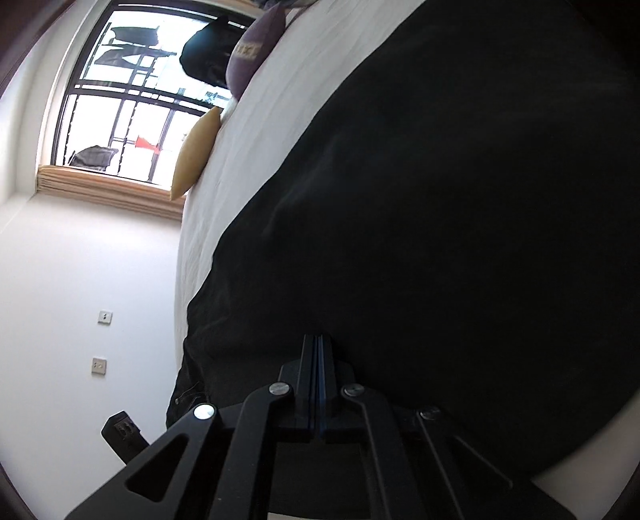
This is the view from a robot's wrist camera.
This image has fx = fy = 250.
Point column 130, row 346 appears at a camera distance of one hundred four centimetres.
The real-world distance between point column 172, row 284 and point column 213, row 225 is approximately one hundred fifty-three centimetres.
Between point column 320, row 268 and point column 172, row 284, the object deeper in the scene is point column 172, row 284.
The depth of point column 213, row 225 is forty-one centimetres.
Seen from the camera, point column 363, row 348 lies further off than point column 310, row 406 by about four centimetres.
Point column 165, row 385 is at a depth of one hundred two centimetres.
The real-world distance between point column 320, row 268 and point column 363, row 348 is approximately five centimetres.
